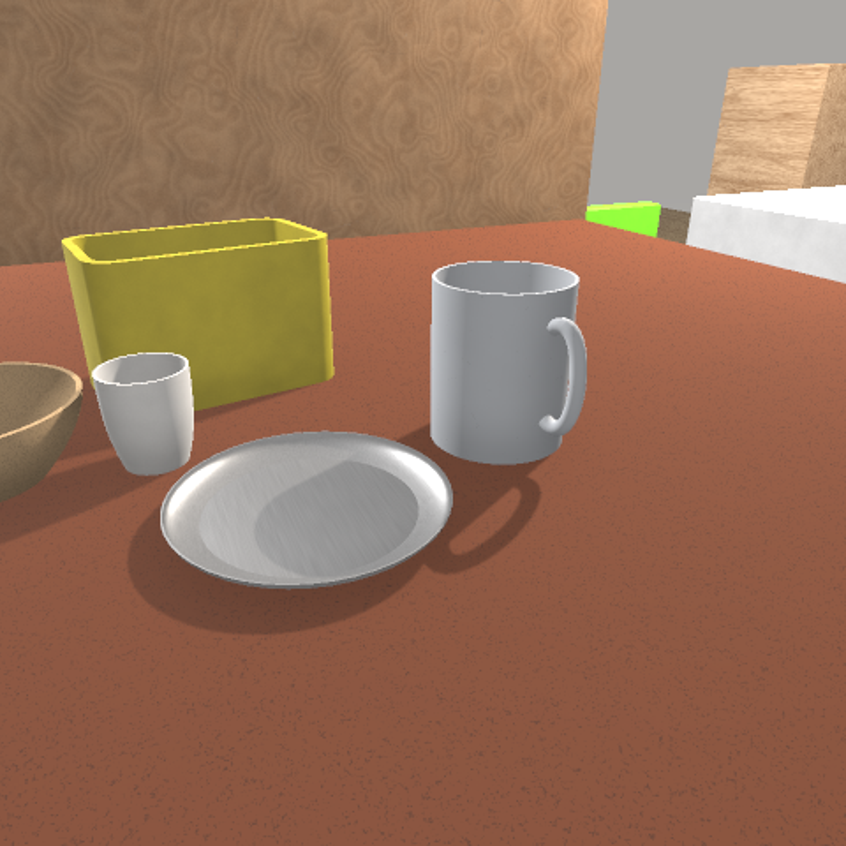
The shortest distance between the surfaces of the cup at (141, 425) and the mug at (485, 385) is 15.7 centimetres.
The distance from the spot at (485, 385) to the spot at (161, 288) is 23.8 centimetres.
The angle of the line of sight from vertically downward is 65 degrees.
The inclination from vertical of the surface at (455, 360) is 0 degrees.
